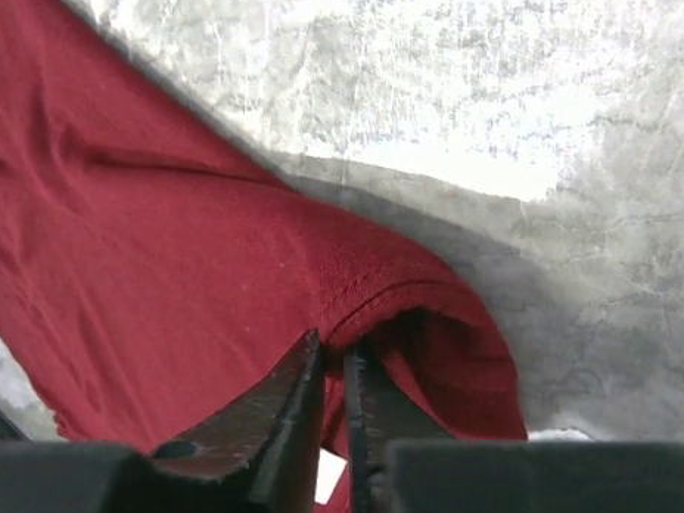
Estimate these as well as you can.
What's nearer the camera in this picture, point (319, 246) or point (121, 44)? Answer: Point (319, 246).
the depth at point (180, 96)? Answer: 188mm.
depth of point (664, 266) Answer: 105mm.
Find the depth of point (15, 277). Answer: 383mm.
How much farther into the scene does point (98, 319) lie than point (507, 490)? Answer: 272mm.
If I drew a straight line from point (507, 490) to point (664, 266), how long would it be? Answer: 90mm.
